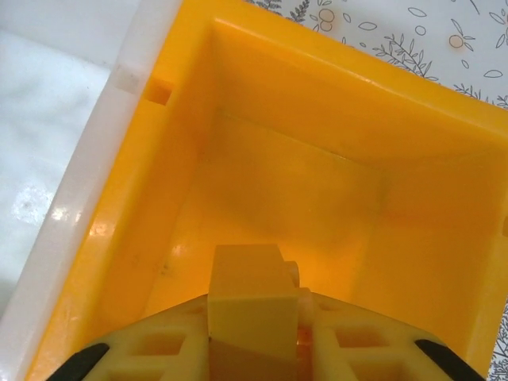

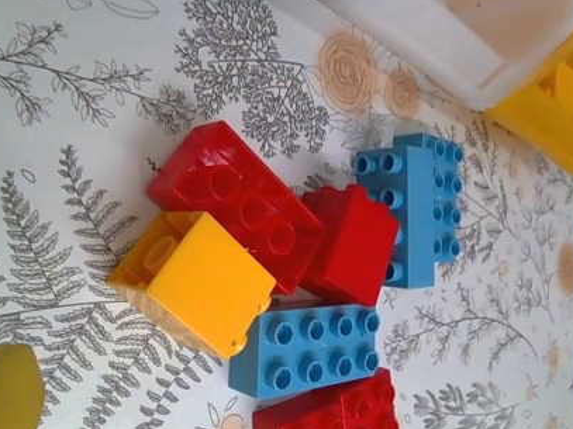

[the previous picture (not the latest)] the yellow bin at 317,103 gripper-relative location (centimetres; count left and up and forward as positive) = (-2, 5, 4)
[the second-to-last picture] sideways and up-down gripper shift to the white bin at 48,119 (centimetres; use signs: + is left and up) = (11, 4)
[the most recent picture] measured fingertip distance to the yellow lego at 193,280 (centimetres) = 8
